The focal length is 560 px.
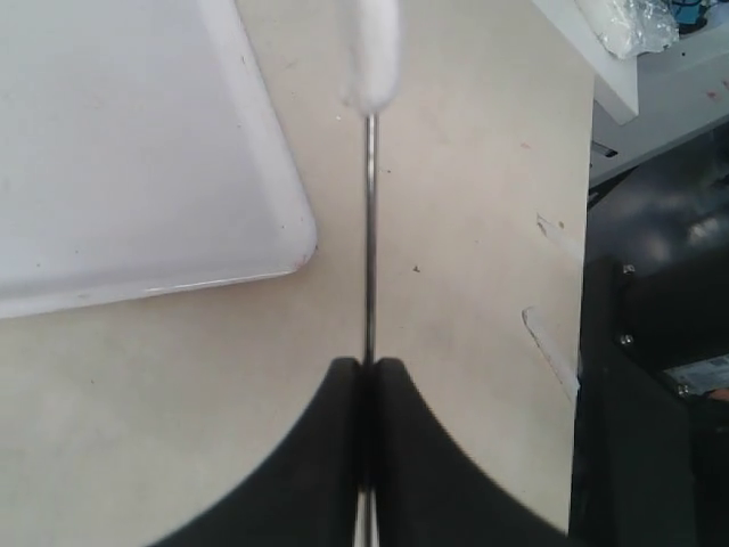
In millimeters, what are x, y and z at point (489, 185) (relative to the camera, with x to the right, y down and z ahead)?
(100, -50, 444)

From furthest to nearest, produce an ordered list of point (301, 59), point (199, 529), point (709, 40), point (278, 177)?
point (709, 40), point (301, 59), point (278, 177), point (199, 529)

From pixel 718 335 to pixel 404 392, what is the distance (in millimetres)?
366

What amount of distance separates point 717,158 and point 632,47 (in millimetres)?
3516

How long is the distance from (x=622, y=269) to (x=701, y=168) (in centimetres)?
363.6

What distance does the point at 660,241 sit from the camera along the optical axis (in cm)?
269.8

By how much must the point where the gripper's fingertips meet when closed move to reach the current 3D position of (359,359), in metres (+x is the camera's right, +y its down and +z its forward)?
(-0.004, 0.027, 0.176)

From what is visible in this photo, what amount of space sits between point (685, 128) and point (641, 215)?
4.547ft

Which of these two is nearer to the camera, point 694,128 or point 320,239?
point 320,239

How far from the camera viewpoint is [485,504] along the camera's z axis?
0.07 m

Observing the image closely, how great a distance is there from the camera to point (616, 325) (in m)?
0.41

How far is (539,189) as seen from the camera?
1.595 ft

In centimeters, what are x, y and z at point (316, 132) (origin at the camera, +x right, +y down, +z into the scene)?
(-3.0, -7.3, 35.3)

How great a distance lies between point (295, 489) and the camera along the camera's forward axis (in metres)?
0.07

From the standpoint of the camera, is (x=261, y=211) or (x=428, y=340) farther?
(x=428, y=340)

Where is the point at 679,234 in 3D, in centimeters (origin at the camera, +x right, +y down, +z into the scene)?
(160.3, -7.0, 287.0)

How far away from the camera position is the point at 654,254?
259.6 cm

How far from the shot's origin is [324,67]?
0.39 meters

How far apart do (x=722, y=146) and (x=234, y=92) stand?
4128 millimetres

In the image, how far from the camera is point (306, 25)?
15.58 inches

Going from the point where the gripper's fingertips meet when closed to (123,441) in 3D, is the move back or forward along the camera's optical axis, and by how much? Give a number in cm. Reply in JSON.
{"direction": "forward", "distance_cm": 9.6}

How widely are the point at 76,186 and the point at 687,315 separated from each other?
1.257 feet

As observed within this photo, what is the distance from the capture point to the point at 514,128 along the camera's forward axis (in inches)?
20.05

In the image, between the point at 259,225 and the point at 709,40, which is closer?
the point at 259,225

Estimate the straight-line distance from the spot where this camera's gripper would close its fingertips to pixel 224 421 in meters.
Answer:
0.14

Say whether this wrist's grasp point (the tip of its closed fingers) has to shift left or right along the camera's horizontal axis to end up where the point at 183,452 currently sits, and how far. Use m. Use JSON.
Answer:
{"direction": "left", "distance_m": 0.073}

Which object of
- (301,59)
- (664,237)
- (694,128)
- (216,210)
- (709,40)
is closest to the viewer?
(216,210)
